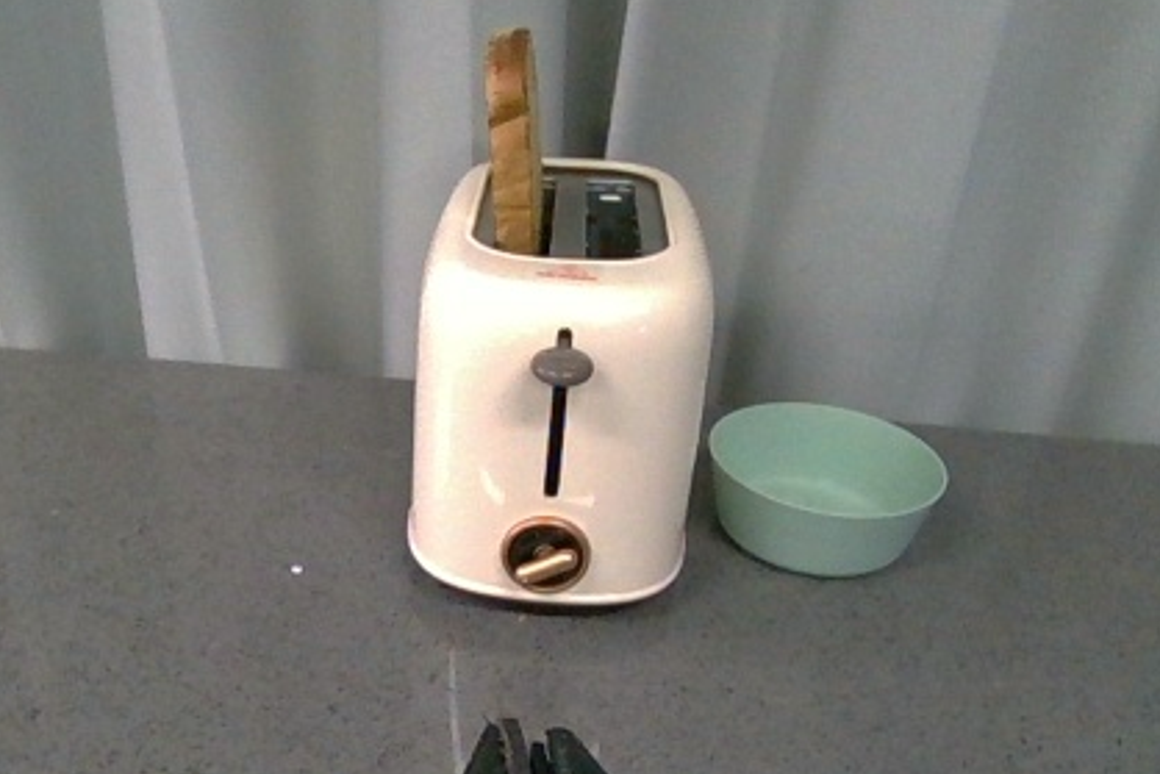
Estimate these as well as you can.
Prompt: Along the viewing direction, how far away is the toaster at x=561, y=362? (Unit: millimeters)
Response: 425

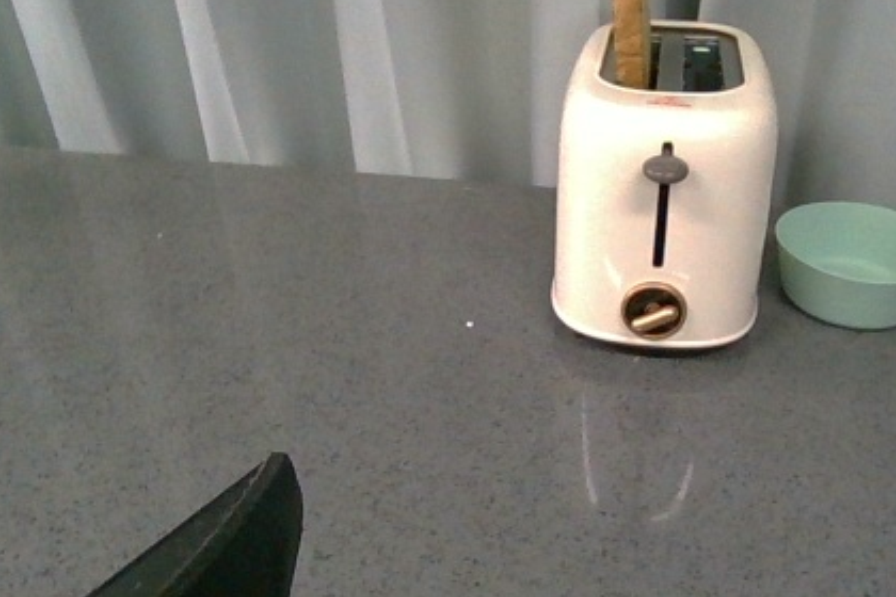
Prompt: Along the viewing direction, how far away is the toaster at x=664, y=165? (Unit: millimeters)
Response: 452

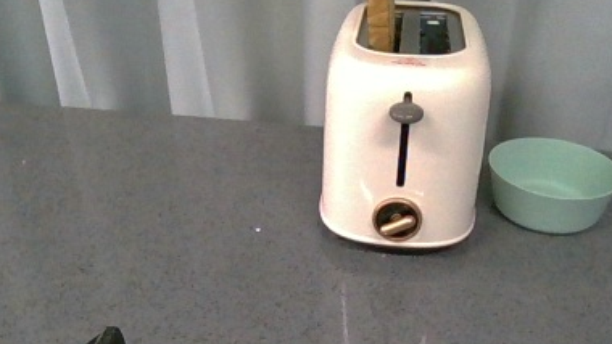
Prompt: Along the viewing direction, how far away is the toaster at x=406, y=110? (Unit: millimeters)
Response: 452

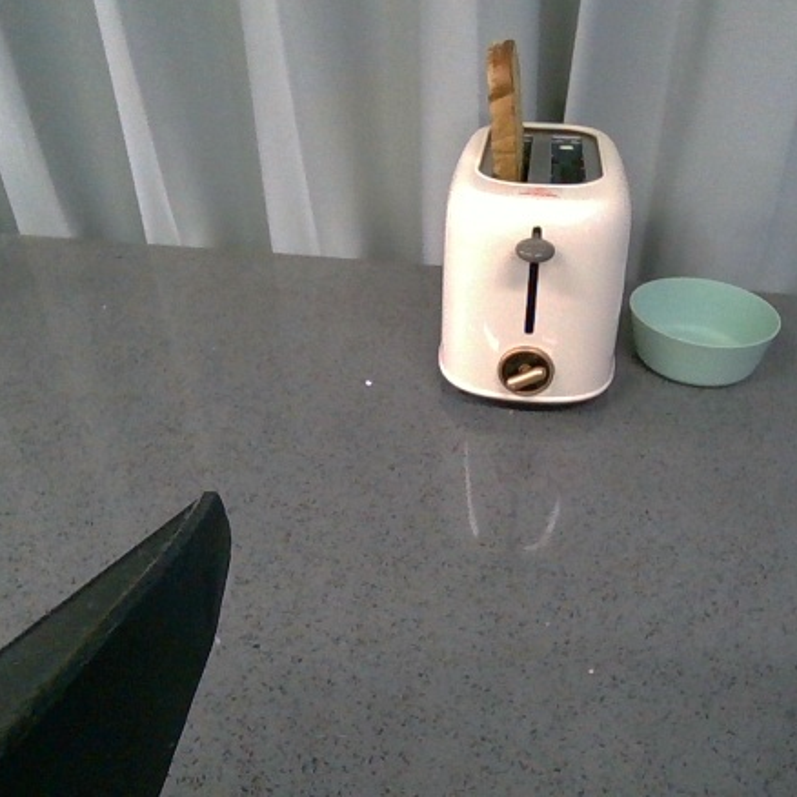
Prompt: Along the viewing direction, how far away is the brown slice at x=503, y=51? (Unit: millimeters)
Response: 505

